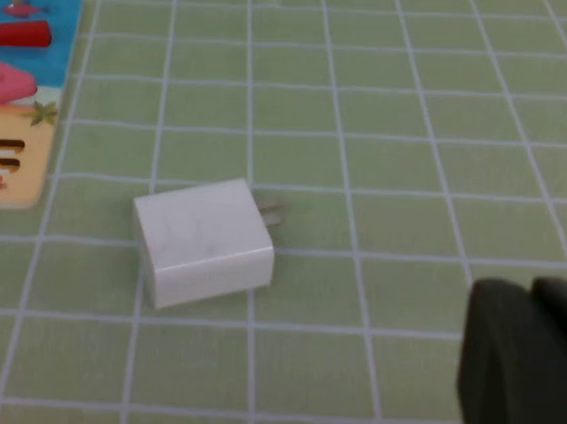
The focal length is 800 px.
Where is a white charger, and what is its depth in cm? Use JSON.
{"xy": [203, 242], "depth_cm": 34.8}
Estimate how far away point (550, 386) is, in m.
0.08
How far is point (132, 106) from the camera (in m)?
0.44
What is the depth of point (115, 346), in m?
0.33
